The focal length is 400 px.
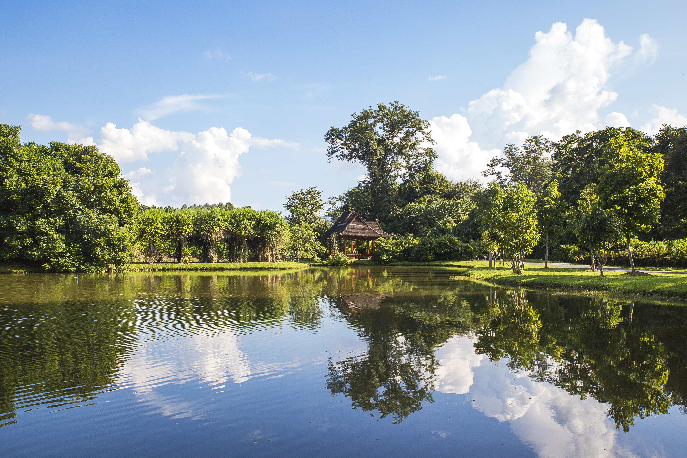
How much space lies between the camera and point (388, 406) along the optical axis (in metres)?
5.54

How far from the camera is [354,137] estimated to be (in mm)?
59094

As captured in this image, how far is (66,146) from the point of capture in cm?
3366

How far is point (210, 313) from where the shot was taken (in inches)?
487

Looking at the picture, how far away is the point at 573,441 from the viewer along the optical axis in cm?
459

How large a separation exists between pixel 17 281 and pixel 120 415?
22.7m

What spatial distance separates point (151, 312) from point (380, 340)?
7656 mm

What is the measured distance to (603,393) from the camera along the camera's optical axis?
578cm

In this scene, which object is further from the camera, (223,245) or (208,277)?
(223,245)

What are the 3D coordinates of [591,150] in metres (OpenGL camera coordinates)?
(24.65, 7.79, -39.62)

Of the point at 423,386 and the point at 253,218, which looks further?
the point at 253,218

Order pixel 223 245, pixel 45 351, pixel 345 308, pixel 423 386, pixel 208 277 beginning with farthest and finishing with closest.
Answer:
pixel 223 245 → pixel 208 277 → pixel 345 308 → pixel 45 351 → pixel 423 386

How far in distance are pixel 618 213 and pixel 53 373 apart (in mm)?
21816

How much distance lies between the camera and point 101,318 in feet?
37.3

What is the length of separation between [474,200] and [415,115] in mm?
21318

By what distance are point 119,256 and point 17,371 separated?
26.9 meters

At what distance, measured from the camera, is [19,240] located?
93.1 feet

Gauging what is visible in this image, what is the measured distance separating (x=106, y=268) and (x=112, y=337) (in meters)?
25.7

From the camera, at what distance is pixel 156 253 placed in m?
38.4

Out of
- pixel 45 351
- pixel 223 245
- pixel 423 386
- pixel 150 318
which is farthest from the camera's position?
pixel 223 245

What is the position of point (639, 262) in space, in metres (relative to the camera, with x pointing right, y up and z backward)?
(19.08, -2.19, -25.69)

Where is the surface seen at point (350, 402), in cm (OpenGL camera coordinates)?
(9, -248, -568)
